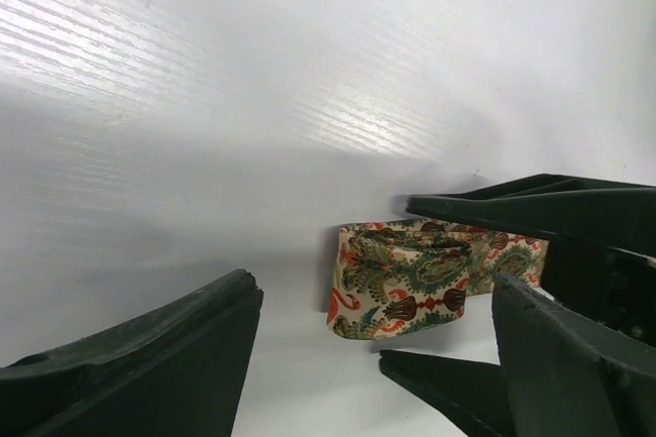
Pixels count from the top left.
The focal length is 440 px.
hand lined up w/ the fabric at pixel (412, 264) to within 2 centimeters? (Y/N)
N
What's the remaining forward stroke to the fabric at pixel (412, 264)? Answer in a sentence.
Measured along the approach axis, the fingertips are short of the fabric at pixel (412, 264) by 2.8 centimeters.
